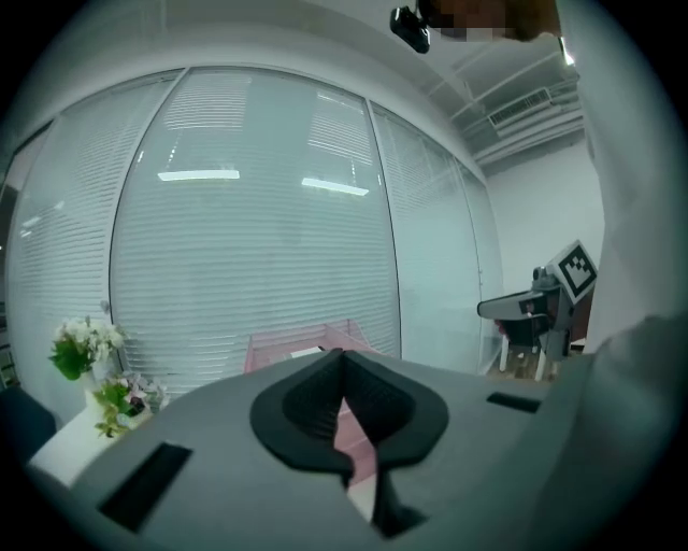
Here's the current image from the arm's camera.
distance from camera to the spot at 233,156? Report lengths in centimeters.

Its depth is about 43.2 cm.

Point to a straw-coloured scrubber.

I don't see any straw-coloured scrubber in this image.

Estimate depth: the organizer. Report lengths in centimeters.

43.9 cm or so.

